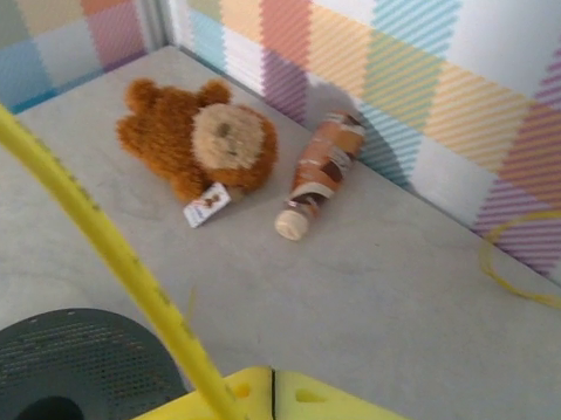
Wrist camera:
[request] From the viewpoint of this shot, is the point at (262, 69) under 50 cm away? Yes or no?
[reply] No
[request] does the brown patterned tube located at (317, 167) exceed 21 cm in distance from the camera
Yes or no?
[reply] Yes
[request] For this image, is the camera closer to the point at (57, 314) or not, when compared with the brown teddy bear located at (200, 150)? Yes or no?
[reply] Yes
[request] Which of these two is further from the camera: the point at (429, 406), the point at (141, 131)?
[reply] The point at (141, 131)
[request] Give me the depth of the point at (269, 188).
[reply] Roughly 55.6 cm
